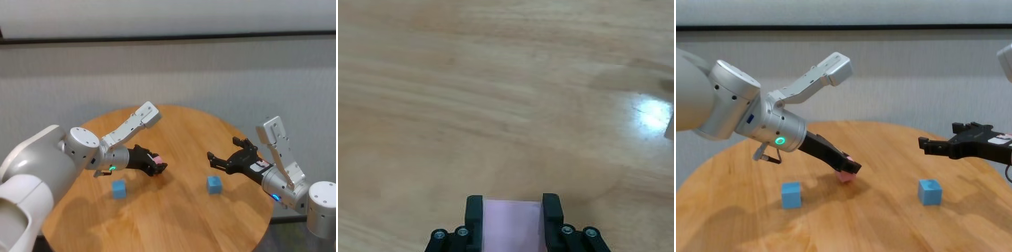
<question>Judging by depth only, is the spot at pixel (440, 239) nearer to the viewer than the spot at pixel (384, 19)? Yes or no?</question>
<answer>Yes</answer>
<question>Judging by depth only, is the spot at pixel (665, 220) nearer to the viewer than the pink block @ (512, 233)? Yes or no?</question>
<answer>No</answer>
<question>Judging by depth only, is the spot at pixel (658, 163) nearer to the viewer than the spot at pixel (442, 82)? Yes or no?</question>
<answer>Yes</answer>
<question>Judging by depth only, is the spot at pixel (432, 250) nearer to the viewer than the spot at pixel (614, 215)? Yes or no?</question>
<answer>Yes</answer>
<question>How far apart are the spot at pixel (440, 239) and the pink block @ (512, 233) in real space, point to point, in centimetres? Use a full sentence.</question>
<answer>The distance from the spot at pixel (440, 239) to the pink block @ (512, 233) is 3.6 cm.</answer>
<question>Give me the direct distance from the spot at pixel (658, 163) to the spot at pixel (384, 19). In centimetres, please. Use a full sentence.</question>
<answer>As the crow flies, the spot at pixel (658, 163) to the spot at pixel (384, 19) is 24.0 cm.</answer>
